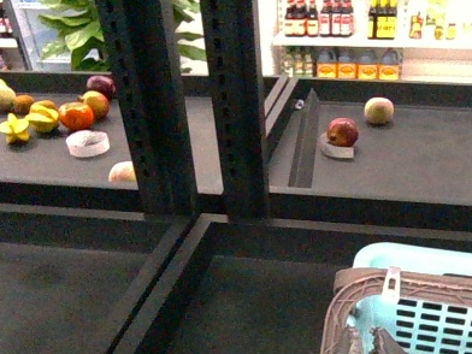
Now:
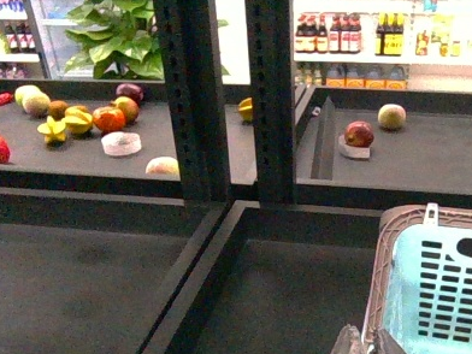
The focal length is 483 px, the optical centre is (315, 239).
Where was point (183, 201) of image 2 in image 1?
[143, 215]
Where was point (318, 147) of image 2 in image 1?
[298, 146]
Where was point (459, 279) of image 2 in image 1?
[440, 318]
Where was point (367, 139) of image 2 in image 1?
[351, 137]
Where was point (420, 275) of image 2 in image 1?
[396, 312]
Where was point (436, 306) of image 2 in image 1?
[415, 346]
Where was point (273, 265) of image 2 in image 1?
[241, 287]
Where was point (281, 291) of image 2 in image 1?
[247, 319]
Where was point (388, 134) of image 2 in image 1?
[375, 129]
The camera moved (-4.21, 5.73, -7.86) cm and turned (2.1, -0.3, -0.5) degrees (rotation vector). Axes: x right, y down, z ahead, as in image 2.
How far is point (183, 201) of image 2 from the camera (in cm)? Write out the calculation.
Same point in image 1: (143, 215)
Lens distortion: small
With the camera's turn undone = (143, 215) rotated by (-2.1, 0.3, 0.5) degrees = (146, 231)
Parallax in x = 146 − 183 = -37 px
Pixels from centre = 146 − 315 = -169 px
Depth = (focal length × move right − pixels from centre × move ahead) ÷ parallax = (483 × (-4.21) − (-169) × (-7.86)) ÷ (-37) = (-2033.43 − 1328.34) ÷ (-37) = -3361.77 ÷ (-37) = 90.9 cm
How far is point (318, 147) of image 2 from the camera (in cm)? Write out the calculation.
Same point in image 1: (298, 146)
Lens distortion: small
With the camera's turn undone = (298, 146) rotated by (-2.1, 0.3, 0.5) degrees = (301, 164)
Parallax in x = 301 − 318 = -17 px
Pixels from centre = 301 − 315 = -14 px
Depth = (focal length × move right − pixels from centre × move ahead) ÷ parallax = (483 × (-4.21) − (-14) × (-7.86)) ÷ (-17) = (-2033.43 − 110.04) ÷ (-17) = -2143.47 ÷ (-17) = 126.1 cm
